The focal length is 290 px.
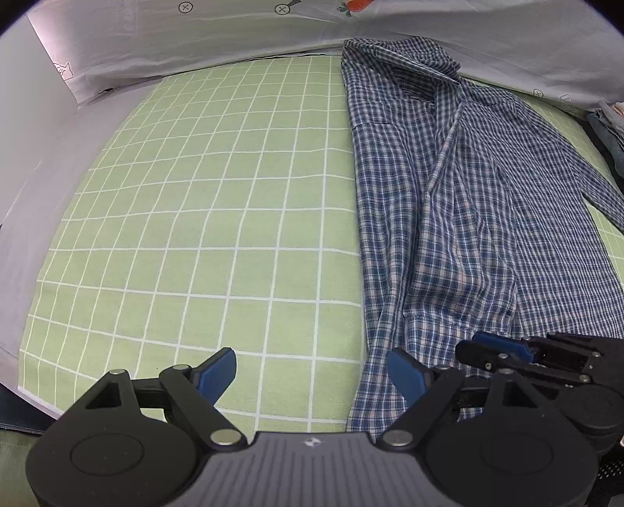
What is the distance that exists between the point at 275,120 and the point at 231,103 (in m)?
0.097

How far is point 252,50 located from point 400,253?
1.728 feet

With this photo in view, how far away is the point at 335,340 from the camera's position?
221 millimetres

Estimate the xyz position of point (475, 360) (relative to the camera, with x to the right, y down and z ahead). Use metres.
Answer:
(0.114, 0.053, 0.176)

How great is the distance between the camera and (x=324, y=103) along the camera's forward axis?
362 millimetres

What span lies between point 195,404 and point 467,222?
281 millimetres

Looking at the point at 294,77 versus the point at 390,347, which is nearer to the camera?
the point at 390,347

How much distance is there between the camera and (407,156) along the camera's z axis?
0.288 meters

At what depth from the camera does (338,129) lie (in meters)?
0.333

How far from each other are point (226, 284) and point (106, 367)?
0.140 m

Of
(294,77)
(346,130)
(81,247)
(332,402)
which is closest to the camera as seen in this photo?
(332,402)

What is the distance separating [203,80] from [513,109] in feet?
1.862

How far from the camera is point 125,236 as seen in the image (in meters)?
0.269

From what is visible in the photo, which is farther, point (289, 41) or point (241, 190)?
point (289, 41)

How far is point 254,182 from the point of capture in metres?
0.294

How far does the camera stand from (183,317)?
0.231 metres

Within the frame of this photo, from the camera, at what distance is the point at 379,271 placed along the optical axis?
23.9 centimetres

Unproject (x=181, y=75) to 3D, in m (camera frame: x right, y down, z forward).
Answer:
(-0.271, -0.432, 0.446)

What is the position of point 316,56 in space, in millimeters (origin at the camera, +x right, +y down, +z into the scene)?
(10, -450, 449)

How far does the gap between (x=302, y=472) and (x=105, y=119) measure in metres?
0.643

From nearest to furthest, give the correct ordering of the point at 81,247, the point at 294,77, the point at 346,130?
the point at 81,247, the point at 346,130, the point at 294,77

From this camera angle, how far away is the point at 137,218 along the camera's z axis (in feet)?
0.915

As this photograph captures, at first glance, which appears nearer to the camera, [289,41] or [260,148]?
[260,148]
